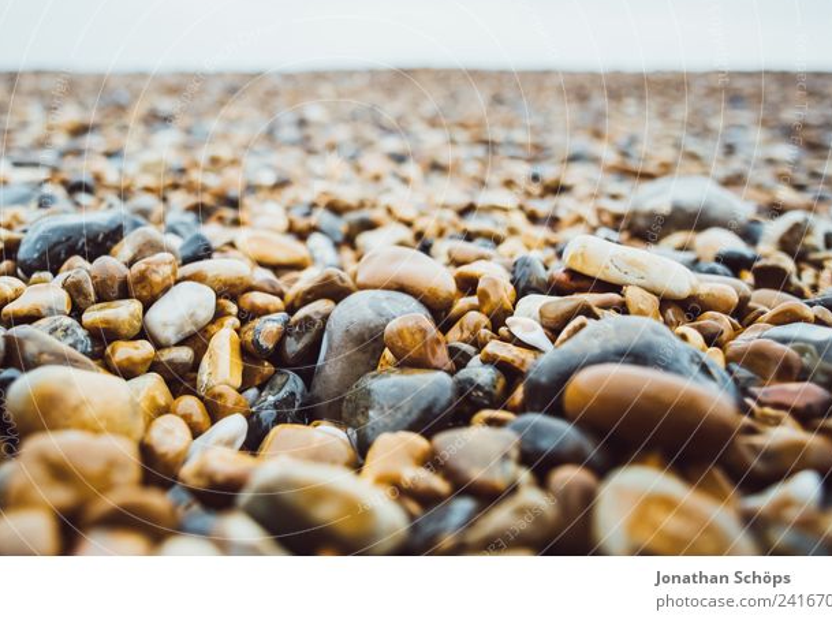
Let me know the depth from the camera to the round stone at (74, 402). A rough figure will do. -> 0.21 m
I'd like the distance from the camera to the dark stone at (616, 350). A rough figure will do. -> 0.22 m
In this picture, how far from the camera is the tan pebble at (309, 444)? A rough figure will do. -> 0.22 m
